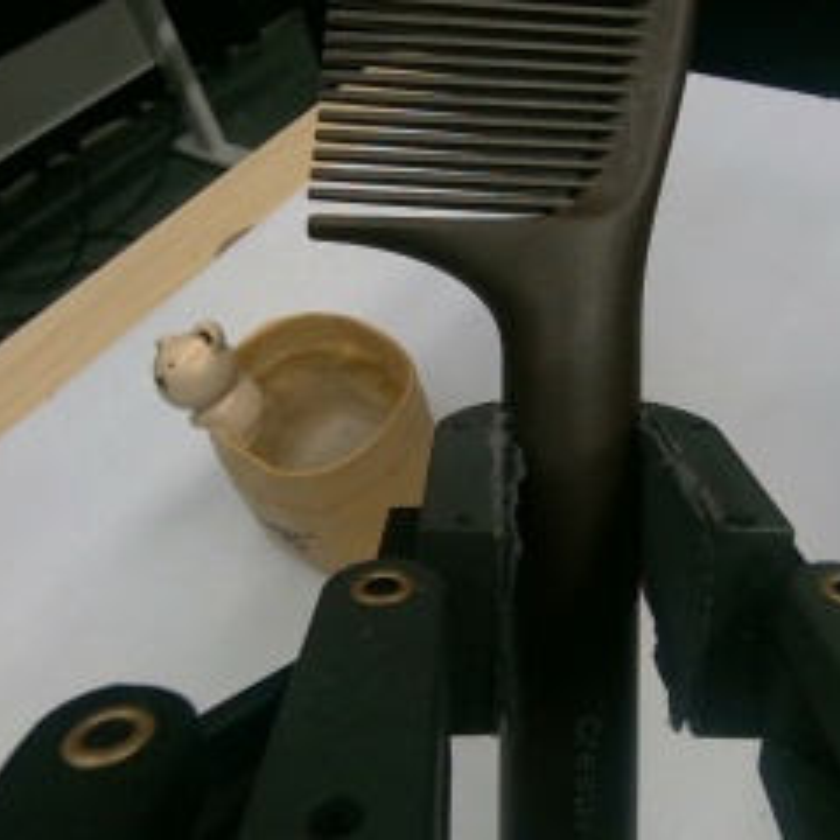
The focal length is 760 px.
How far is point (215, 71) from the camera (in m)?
2.072
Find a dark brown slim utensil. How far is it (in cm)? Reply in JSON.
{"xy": [502, 103], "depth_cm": 9.2}
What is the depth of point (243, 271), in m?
0.428
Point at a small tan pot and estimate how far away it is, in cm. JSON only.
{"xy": [330, 505], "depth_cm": 24.8}
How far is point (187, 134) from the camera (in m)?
1.877
